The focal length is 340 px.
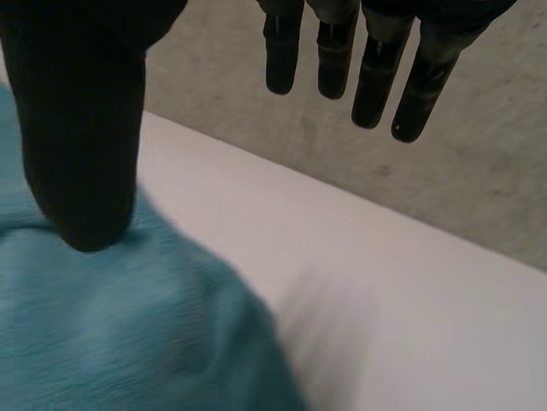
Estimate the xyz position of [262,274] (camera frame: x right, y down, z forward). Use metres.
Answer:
(-0.009, 0.088, 0.417)

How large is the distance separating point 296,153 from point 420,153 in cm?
26.0

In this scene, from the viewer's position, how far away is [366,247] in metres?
0.531

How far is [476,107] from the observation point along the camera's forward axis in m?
0.583

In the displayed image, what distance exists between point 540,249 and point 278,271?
51.4 centimetres

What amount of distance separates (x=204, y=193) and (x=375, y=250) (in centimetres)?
29.5

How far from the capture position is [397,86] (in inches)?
24.59

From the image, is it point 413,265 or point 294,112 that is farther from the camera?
point 294,112

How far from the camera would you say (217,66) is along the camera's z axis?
0.780m

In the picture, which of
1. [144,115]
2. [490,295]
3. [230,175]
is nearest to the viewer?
[490,295]

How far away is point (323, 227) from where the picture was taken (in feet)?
1.830

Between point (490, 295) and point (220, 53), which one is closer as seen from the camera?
point (490, 295)

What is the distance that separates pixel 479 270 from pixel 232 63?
64.6 centimetres

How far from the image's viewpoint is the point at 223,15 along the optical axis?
735 mm

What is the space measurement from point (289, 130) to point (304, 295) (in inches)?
17.41

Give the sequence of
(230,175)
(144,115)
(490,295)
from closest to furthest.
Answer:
(490,295), (230,175), (144,115)

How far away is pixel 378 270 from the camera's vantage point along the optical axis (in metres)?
0.486

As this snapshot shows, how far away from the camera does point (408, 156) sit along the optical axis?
2.158 feet

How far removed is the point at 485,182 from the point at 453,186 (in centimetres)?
5.2

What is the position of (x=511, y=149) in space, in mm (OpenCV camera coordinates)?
(419, -93, 579)

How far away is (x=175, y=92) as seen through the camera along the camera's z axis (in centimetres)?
85.5

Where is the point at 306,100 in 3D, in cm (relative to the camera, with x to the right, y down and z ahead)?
(7.6, -21.6, 71.3)
